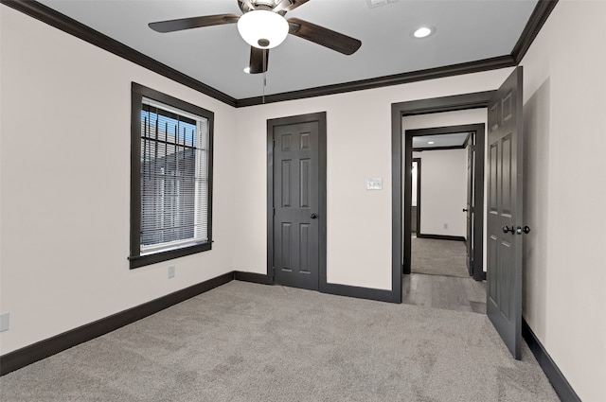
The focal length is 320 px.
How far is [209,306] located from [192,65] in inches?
98.7

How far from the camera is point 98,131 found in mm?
2678

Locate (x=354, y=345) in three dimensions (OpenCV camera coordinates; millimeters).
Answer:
(407, 1142, 2518)

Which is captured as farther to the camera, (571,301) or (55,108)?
(55,108)

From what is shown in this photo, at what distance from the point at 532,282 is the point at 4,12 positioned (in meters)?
4.19

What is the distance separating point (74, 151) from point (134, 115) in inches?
26.5

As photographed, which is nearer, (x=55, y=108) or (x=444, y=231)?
(x=55, y=108)

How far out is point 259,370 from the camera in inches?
85.0

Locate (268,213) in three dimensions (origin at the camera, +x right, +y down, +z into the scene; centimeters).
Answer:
(-46, 16, 425)

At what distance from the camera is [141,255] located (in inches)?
121

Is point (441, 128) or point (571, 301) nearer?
point (571, 301)

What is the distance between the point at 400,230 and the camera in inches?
138

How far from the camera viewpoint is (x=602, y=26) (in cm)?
151

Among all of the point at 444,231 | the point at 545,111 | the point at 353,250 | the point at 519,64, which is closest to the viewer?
the point at 545,111

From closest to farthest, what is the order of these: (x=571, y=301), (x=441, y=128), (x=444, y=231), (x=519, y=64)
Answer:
(x=571, y=301) < (x=519, y=64) < (x=441, y=128) < (x=444, y=231)

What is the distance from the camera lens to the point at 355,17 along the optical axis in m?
2.34

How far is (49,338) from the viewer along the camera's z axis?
2.33 meters

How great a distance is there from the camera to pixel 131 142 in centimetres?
296

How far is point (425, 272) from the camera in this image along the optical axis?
5.06 meters

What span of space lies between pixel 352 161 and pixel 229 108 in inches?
73.5

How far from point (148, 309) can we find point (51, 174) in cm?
152

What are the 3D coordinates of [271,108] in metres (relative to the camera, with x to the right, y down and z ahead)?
(-0.42, -1.23, 4.24)

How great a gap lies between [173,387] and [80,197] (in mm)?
1634
